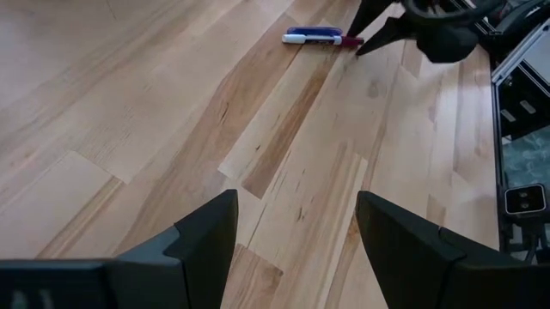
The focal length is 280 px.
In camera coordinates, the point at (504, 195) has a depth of 0.402 m.
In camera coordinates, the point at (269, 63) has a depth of 0.301 m.
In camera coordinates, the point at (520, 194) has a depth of 0.384 m.
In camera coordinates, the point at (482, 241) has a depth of 0.354 m.
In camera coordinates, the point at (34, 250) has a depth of 0.157 m.
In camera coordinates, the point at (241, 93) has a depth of 0.268 m.
